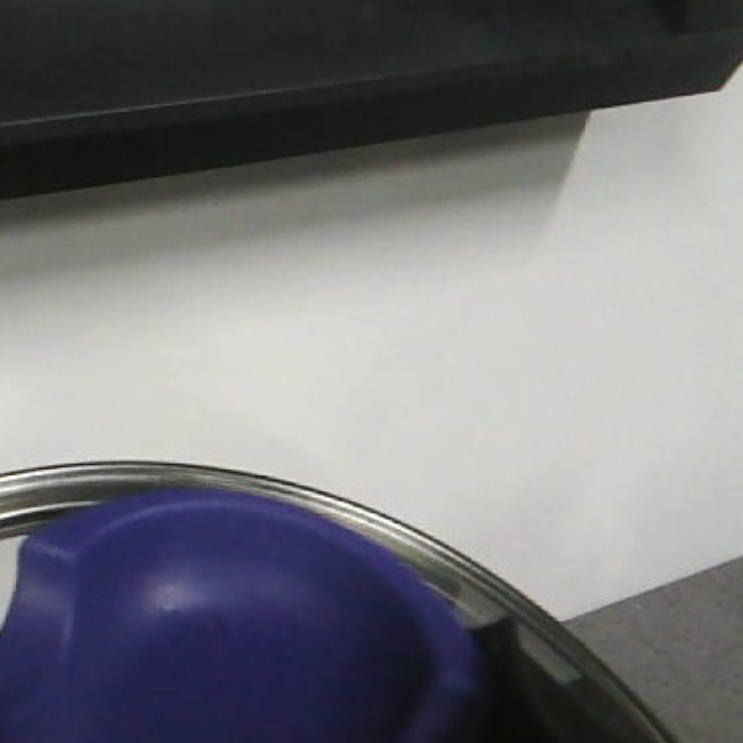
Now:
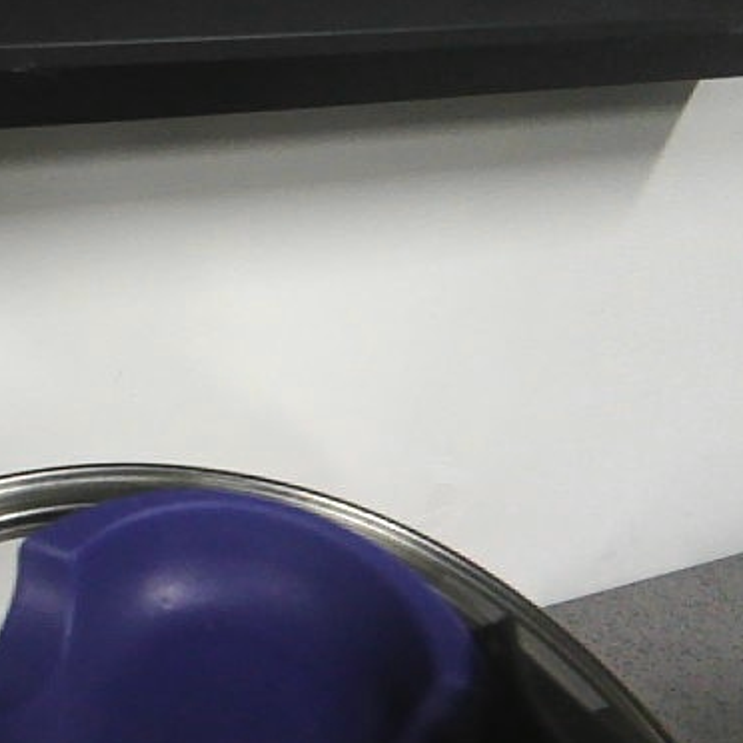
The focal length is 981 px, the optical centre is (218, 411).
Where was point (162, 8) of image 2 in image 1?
[17, 92]
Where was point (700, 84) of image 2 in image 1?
[592, 115]
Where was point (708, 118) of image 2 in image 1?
[606, 146]
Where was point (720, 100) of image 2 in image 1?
[615, 128]
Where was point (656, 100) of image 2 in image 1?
[551, 133]
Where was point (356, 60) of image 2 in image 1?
[219, 125]
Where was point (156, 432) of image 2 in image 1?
hidden
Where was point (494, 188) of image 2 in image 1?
[398, 232]
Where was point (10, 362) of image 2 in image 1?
out of view
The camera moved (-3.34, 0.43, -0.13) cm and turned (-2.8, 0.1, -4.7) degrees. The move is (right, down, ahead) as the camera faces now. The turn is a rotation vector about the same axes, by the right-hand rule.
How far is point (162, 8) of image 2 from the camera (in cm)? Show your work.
Same point in image 1: (17, 92)
Lens distortion: small
Corrected for the turn = (17, 92) rotated by (2.8, -0.1, 4.7) degrees = (41, 22)
Shift in x = 41 - 162 = -121 px
Pixels from centre = 41 - 218 = -177 px
Depth = (focal length × move right - pixels from centre × move ahead) / shift = (981 × (-3.34) - (-177) × (-0.13)) / (-121) = (-3276.54 - 23.01) / (-121) = -3299.55 / (-121) = 27.3 cm
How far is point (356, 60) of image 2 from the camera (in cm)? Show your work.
Same point in image 1: (219, 125)
Lens distortion: small
Corrected for the turn = (219, 125) rotated by (2.8, -0.1, 4.7) degrees = (243, 73)
Shift in x = 243 - 356 = -113 px
Pixels from centre = 243 - 218 = 25 px
Depth = (focal length × move right - pixels from centre × move ahead) / shift = (981 × (-3.34) - 25 × (-0.13)) / (-113) = (-3276.54 - (-3.25)) / (-113) = -3273.29 / (-113) = 29.0 cm
